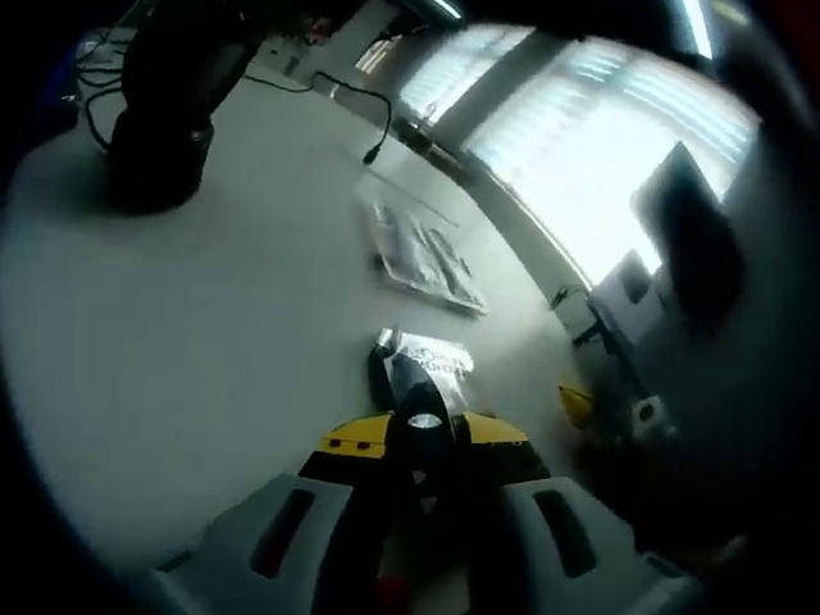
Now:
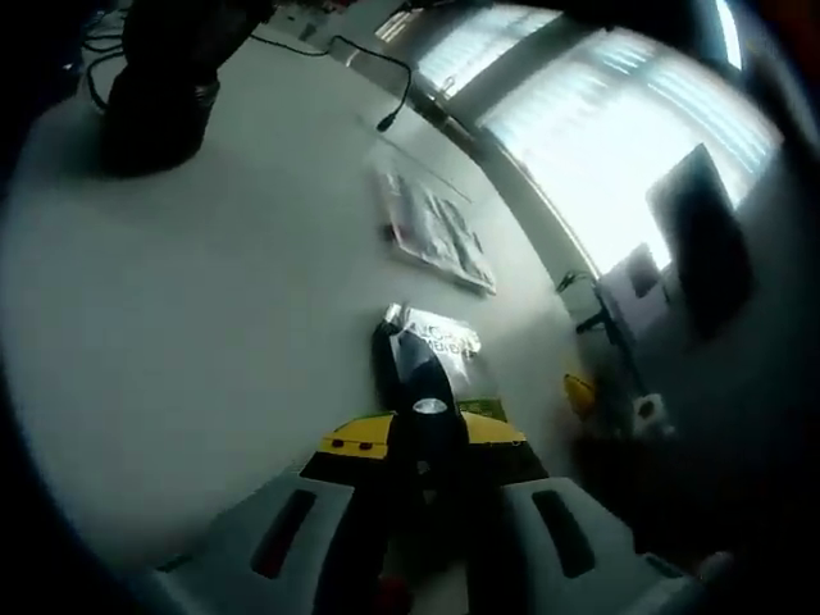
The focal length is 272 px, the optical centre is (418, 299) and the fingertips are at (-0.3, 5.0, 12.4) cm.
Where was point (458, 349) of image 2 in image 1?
[450, 368]
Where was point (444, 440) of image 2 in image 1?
[440, 448]
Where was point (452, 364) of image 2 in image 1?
[446, 383]
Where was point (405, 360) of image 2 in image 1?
[399, 381]
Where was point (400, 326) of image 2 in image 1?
[393, 349]
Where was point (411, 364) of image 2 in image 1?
[406, 384]
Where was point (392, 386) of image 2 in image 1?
[387, 404]
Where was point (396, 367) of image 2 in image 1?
[390, 386]
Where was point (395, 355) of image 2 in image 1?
[389, 376]
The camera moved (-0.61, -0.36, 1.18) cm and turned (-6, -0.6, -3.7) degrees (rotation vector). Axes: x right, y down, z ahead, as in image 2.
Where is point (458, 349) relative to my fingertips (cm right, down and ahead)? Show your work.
Match in image 1: (450, 368)
Lens distortion: small
Without the rotation = (450, 368) rotated by (6, 0.6, 3.7) degrees = (449, 340)
Shift in x = 449 − 458 = -9 px, too small to triangulate
Estimated depth ≈ 20.7 cm
Right of the camera = (x − centre x) × depth / focal length = (458 − 418) × 20.7 / 272 = 3.0 cm
Down from the camera = (y − centre y) × depth / focal length = (349 − 299) × 20.7 / 272 = 3.8 cm
From the fingertips = (right, down, depth) − fingertips = (3.0, 3.8, 20.7) − (-0.3, 5.0, 12.4) = (3.3, -1.2, 8.3) cm
Between the fingers? no
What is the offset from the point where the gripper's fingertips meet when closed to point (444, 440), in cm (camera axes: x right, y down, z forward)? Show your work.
Match in image 1: (440, 448)
Lens distortion: too large to triangulate
Estimated depth ≈ 9.9 cm
Right of the camera ≈ 1.1 cm
Down from the camera ≈ 5.7 cm
From the fingertips = (right, down, depth) − fingertips = (1.1, 5.7, 9.9) − (-0.3, 5.0, 12.4) = (1.4, 0.7, -2.5) cm
Between the fingers? yes
